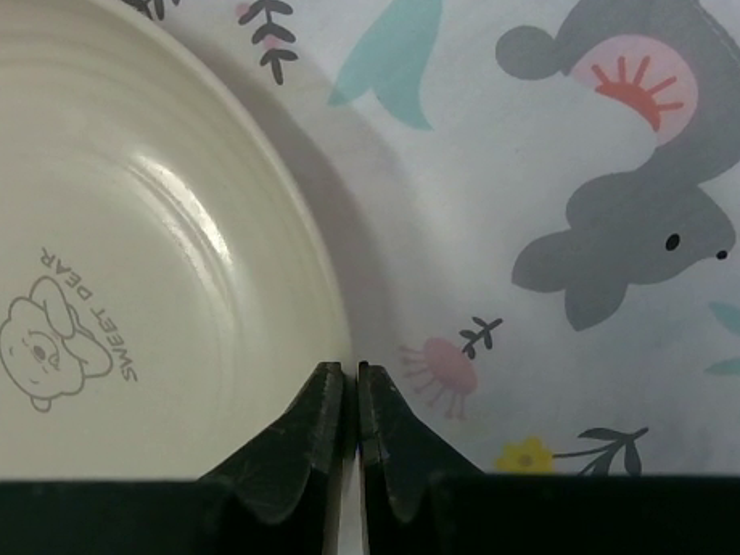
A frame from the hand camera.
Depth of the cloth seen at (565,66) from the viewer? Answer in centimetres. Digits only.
14.8
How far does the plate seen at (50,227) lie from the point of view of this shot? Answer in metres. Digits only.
0.154
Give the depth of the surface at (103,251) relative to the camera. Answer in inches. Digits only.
6.0
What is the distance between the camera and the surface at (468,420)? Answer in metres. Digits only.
0.169
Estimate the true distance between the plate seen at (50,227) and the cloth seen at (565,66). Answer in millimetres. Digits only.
130
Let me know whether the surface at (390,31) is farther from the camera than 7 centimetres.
yep
